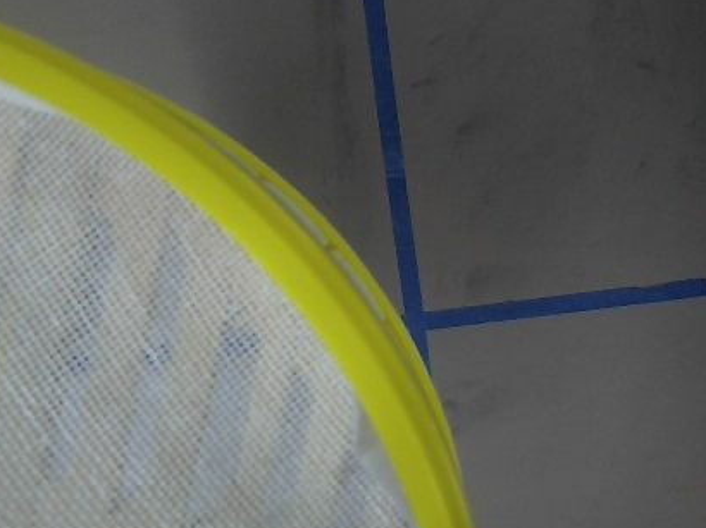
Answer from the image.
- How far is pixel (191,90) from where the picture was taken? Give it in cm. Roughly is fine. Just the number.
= 41
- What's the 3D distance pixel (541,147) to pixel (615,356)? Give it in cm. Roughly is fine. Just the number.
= 12
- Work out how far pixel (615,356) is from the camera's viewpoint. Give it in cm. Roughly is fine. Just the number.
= 41
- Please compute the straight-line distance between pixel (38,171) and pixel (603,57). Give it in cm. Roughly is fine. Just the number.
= 31
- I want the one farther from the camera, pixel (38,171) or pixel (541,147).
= pixel (541,147)
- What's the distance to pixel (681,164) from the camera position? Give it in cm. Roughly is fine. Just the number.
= 40
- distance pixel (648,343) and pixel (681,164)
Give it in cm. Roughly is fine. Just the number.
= 9
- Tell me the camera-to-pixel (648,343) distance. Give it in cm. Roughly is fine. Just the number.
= 41
